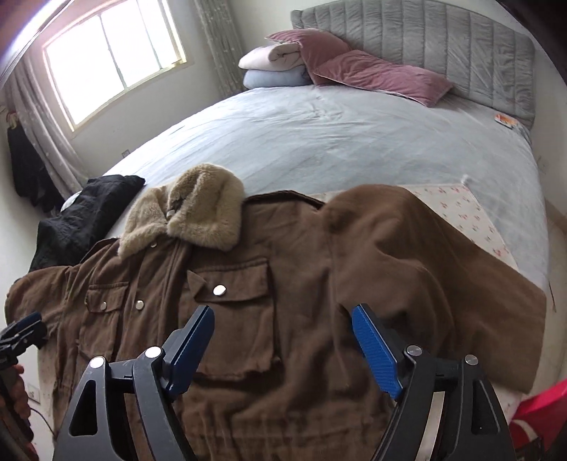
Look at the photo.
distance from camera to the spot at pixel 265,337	21.0 cm
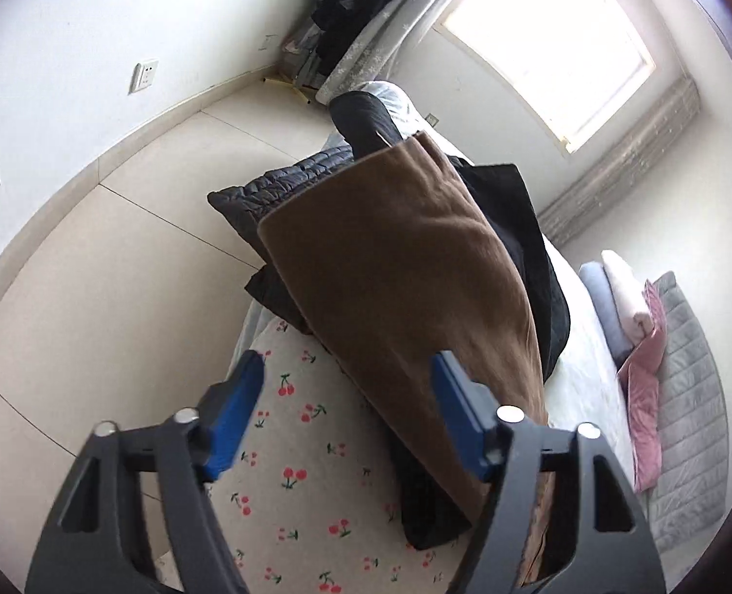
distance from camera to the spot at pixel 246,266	66.3 cm
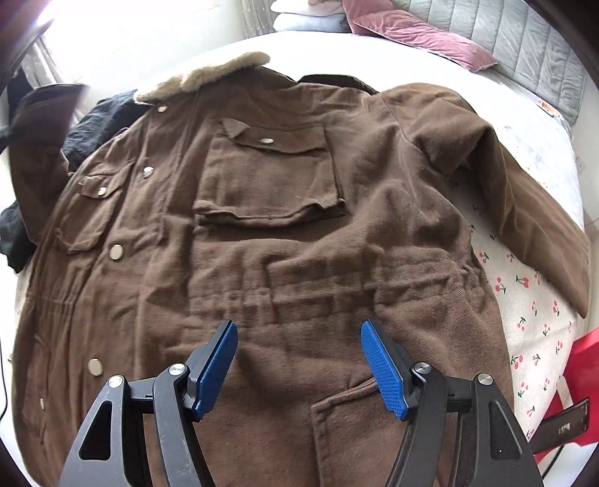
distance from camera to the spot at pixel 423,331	11.7 cm
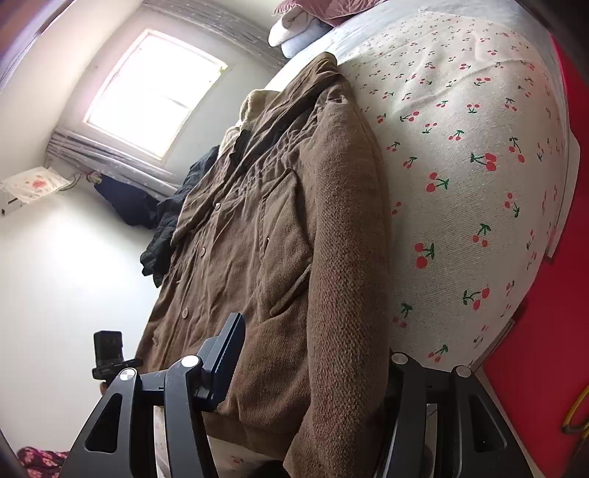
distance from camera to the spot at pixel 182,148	200.6 cm
